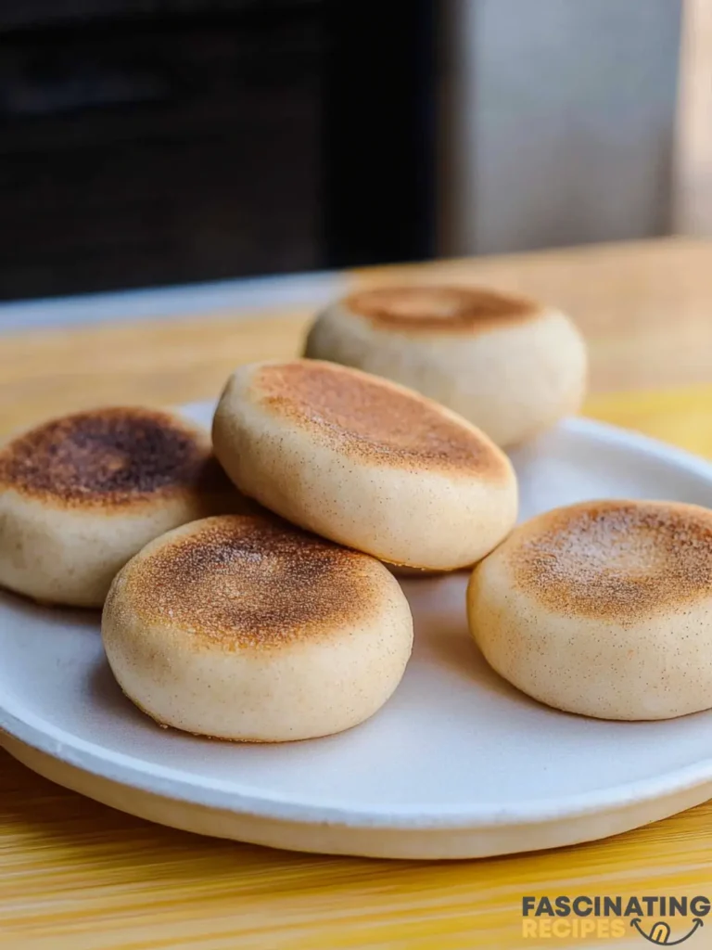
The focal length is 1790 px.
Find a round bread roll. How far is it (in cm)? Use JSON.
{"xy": [255, 632], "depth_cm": 48.8}
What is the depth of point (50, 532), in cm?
55.4
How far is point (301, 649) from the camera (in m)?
0.484
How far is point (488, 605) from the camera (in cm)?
52.3
